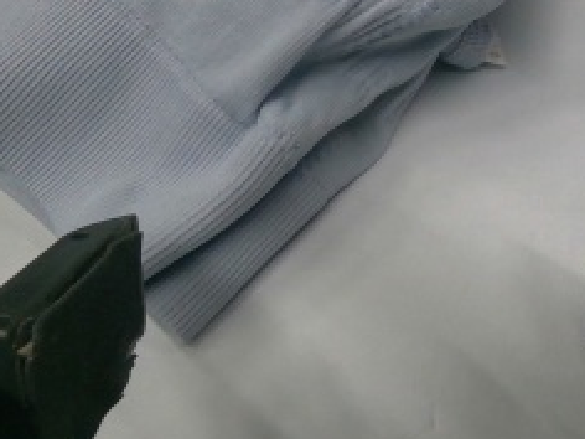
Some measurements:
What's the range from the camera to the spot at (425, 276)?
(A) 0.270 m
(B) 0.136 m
B

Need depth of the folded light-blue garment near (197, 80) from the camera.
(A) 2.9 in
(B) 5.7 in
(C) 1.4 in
B

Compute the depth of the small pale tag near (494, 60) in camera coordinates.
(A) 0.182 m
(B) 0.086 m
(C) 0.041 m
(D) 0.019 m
A

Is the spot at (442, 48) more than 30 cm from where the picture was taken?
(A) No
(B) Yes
A

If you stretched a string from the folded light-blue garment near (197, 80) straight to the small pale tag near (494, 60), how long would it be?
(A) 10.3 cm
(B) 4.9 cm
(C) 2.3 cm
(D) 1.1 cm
A

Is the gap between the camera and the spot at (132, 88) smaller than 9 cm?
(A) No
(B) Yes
A

